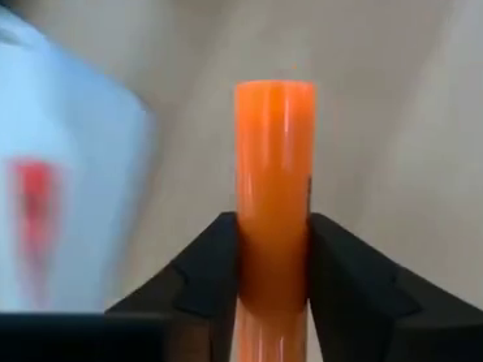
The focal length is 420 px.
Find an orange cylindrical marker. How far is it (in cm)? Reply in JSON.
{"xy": [274, 177], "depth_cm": 9.1}
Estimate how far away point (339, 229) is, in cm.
9.6
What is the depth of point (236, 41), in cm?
21.0
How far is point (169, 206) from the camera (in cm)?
21.4
